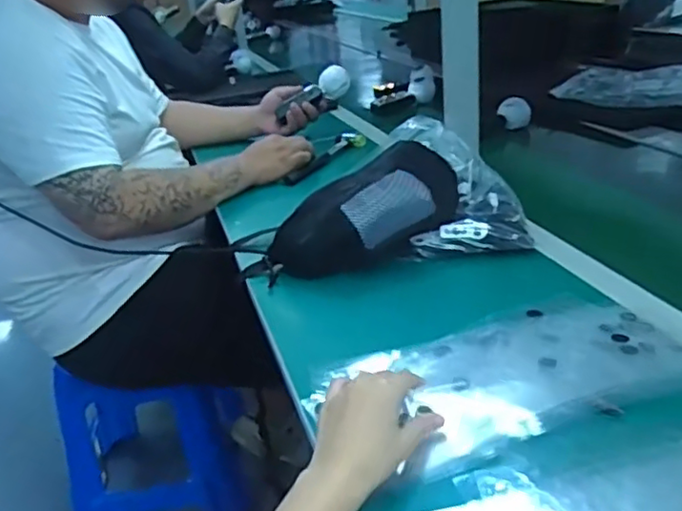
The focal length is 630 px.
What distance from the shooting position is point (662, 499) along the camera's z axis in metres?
0.43

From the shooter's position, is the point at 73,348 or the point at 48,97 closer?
the point at 48,97

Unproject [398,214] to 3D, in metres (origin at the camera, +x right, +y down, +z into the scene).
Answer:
(0.068, -0.048, 0.750)

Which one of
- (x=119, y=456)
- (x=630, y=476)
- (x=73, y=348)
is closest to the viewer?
(x=630, y=476)

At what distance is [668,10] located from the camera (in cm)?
157.4

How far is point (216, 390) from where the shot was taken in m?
1.29

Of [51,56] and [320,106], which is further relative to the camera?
[320,106]

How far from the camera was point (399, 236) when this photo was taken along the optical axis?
0.77m

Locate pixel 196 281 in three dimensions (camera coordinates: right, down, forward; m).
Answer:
(-0.264, 0.048, 1.149)

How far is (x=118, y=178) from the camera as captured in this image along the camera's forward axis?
0.92 metres

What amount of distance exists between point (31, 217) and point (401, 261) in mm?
624

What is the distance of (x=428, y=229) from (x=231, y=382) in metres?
0.68

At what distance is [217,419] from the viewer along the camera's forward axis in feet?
4.31

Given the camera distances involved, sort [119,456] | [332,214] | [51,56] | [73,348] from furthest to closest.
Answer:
[119,456]
[73,348]
[51,56]
[332,214]

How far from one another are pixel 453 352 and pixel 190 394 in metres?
0.82

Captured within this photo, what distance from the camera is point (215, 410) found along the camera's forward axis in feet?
4.28

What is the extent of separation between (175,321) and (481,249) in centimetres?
62.7

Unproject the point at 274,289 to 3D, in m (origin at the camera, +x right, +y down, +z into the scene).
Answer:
(-0.081, 0.041, 0.769)

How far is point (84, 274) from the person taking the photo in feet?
3.38

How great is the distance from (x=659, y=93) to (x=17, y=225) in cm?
121.7

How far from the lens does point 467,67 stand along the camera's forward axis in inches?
35.18

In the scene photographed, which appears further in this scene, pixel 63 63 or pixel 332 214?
pixel 63 63

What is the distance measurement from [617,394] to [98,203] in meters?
0.72
